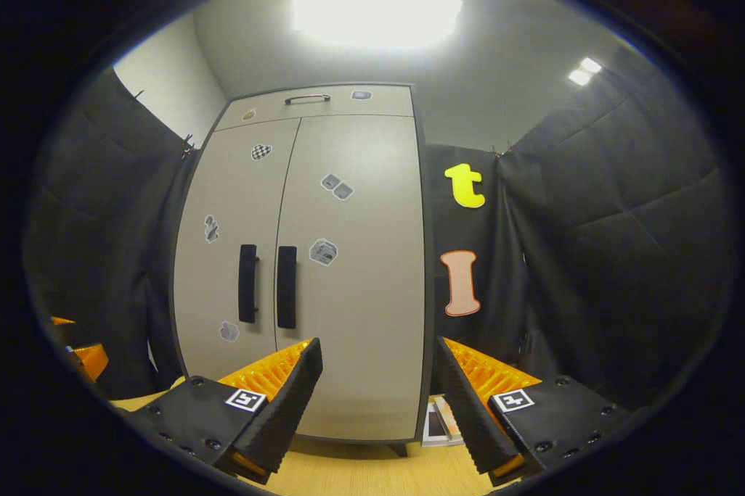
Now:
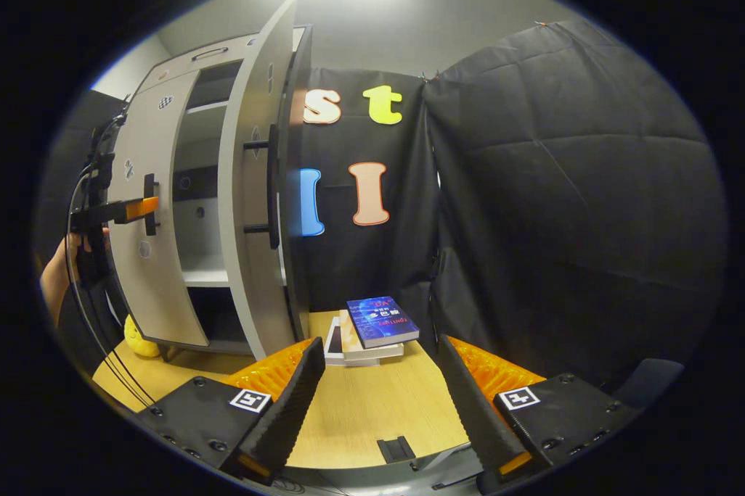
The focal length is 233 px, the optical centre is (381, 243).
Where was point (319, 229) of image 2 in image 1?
hidden
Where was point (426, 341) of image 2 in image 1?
hidden
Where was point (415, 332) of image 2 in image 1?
hidden
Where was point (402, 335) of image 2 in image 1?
hidden
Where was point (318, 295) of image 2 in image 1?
hidden
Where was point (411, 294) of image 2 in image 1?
hidden
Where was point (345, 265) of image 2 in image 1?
hidden
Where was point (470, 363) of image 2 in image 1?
on the gripper
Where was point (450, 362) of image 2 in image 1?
on the gripper
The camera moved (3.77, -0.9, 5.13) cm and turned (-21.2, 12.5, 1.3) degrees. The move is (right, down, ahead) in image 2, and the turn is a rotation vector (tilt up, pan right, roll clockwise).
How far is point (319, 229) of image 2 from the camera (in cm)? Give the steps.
Match in image 1: hidden, so can't triangulate
Estimated depth ≈ 69.7 cm
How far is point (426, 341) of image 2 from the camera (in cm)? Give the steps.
Match in image 1: hidden, so can't triangulate
Estimated depth ≈ 87.0 cm
